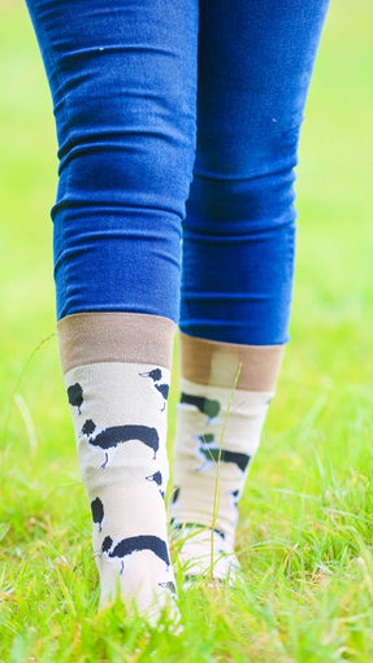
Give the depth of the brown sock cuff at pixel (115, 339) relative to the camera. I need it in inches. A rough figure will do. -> Approximately 42 in
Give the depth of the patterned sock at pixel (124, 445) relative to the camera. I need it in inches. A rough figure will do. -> Approximately 41 in
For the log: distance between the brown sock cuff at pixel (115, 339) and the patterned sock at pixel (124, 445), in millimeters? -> Approximately 98 mm
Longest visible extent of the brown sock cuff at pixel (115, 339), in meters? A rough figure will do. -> Approximately 0.11 m
